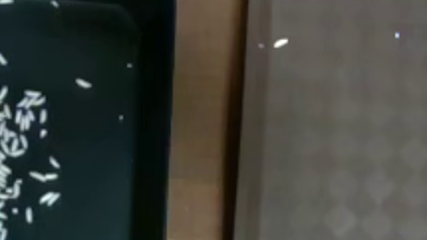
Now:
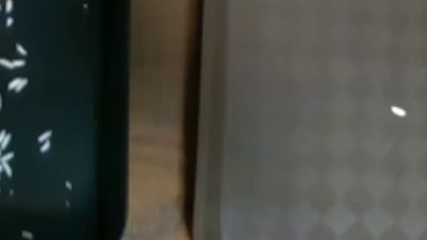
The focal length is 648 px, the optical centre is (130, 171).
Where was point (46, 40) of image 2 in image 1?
[80, 153]
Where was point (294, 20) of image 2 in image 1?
[331, 136]
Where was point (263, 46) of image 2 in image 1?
[298, 162]
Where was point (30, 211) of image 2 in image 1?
out of view
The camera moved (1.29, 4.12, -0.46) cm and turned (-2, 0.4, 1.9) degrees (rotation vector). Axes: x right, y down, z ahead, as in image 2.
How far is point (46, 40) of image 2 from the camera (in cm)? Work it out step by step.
Same point in image 1: (80, 153)
Lens distortion: small
Without the rotation = (80, 153) rotated by (2, -0.4, -1.9) degrees = (74, 132)
Shift in y = 132 - 40 = 92 px
Pixels from centre = 132 - 171 = -39 px
Depth = (focal length · move down - pixels from centre · move ahead) / shift = (648 · 4.12 - (-39) · (-0.46)) / 92 = (2669.76 - 17.94) / 92 = 2651.82 / 92 = 28.8 cm
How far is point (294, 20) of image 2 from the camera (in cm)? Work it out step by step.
Same point in image 1: (331, 136)
Lens distortion: small
Without the rotation = (331, 136) rotated by (2, -0.4, -1.9) degrees = (325, 107)
Shift in y = 107 - 20 = 87 px
Pixels from centre = 107 - 171 = -64 px
Depth = (focal length · move down - pixels from centre · move ahead) / shift = (648 · 4.12 - (-64) · (-0.46)) / 87 = (2669.76 - 29.44) / 87 = 2640.32 / 87 = 30.3 cm
